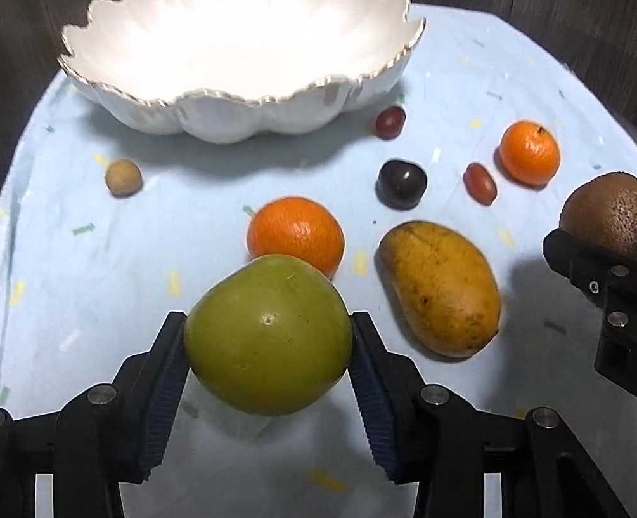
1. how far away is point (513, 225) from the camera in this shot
In camera coordinates, point (513, 225) has a depth of 8.8 inches.
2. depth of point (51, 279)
Measured from the camera, point (51, 279) is 7.0 inches away.
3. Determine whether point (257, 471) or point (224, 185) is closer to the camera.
In this photo, of point (257, 471) and point (224, 185), the one closer to the camera is point (257, 471).
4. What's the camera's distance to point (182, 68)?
From where the picture was taken, point (182, 68) is about 11.9 inches away.
